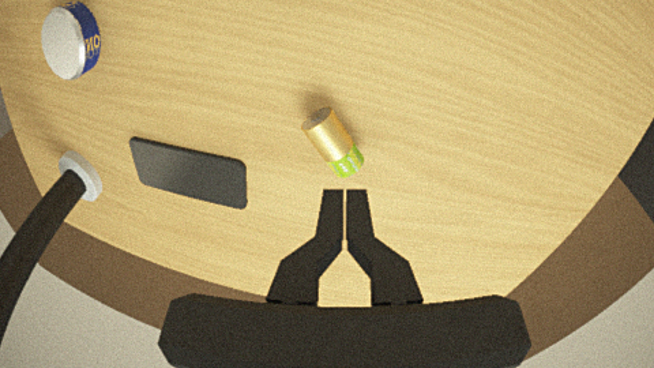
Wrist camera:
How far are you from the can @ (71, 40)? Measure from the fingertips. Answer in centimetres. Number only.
31.1

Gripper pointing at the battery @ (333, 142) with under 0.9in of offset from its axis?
no

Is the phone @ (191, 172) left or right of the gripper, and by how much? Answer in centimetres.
left 18.3

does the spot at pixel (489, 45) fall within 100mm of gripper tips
no

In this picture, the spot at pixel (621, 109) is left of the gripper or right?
right

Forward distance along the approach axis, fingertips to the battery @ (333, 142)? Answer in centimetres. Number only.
10.8

